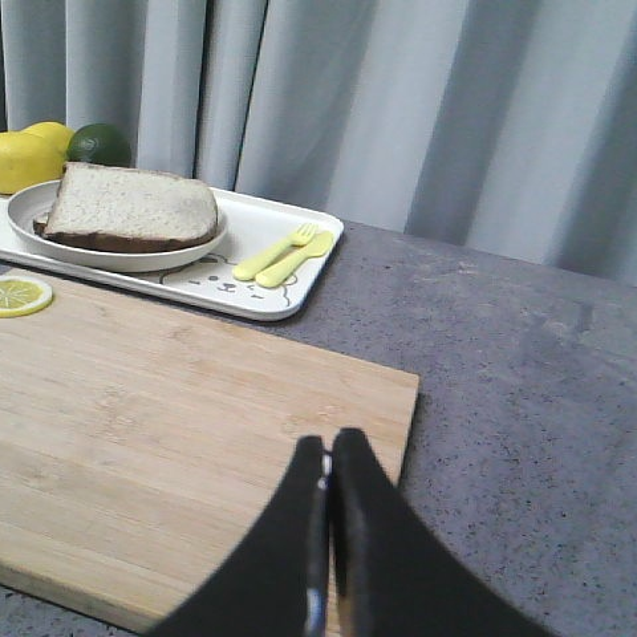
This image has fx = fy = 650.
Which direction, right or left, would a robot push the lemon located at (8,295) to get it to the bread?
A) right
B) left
A) right
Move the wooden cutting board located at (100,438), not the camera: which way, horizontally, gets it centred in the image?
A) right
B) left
A) right
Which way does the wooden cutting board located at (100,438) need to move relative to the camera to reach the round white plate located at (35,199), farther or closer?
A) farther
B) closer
A) farther
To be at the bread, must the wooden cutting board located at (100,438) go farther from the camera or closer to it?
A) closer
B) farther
B) farther
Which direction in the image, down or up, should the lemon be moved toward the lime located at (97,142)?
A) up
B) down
A) up
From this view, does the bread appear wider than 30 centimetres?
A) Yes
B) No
B) No
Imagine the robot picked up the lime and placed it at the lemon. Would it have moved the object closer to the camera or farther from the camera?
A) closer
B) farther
A) closer
